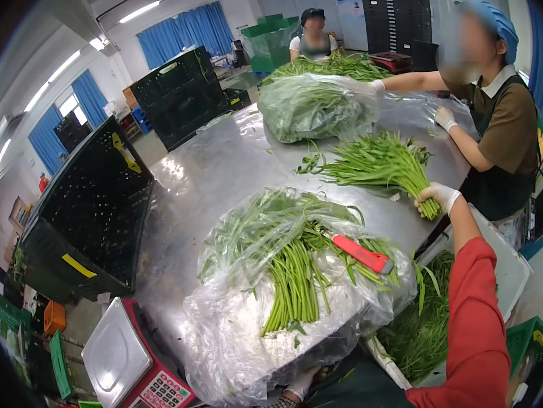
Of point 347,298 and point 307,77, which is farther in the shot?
point 307,77

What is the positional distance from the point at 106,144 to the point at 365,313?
3.734 feet

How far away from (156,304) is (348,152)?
28.51 inches

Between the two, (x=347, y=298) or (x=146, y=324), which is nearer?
(x=347, y=298)

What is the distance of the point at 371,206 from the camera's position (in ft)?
1.555

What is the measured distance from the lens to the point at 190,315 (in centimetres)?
39.3

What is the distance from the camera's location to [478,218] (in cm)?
48.9

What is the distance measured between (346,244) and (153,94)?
4.838ft

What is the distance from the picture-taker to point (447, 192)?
321mm

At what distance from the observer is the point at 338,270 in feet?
1.275

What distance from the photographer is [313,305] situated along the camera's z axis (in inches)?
14.50

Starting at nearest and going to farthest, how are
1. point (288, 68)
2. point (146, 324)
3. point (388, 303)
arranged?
point (388, 303), point (146, 324), point (288, 68)

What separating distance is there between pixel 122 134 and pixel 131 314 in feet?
2.392

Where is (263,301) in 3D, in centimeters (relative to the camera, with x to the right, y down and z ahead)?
(-1.9, 20.4, 40.4)

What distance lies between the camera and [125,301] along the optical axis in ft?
1.326

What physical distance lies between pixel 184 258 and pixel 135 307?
0.701 ft

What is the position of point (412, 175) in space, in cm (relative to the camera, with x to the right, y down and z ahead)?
(32.4, -6.6, 39.7)

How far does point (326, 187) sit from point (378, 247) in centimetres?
23.1

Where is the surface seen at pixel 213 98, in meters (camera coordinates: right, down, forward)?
(-0.441, -0.782, 1.365)

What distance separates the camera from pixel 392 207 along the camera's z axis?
1.482ft

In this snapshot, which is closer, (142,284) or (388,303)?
(388,303)

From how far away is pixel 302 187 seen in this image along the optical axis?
0.581 meters

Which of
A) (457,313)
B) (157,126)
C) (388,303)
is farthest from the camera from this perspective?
(157,126)
